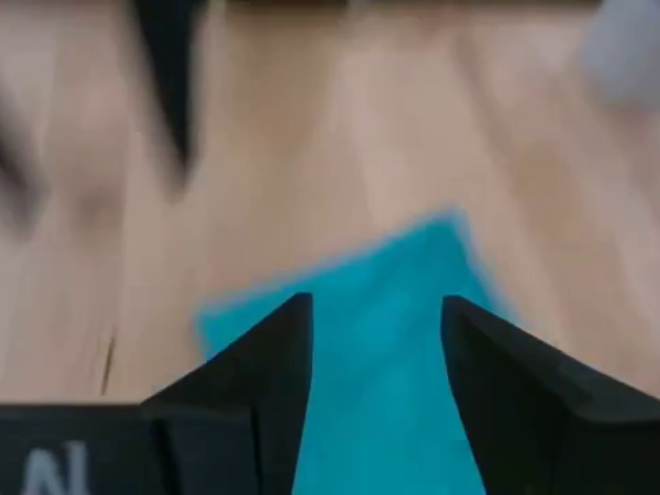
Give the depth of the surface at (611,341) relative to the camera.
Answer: 24.6 cm
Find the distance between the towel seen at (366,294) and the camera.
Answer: 24.2 cm
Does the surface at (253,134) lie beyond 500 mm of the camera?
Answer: no
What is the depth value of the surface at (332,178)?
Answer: 27.9 cm
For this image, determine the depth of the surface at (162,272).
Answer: 23.4 cm
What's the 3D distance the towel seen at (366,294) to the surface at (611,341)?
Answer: 14.1 cm
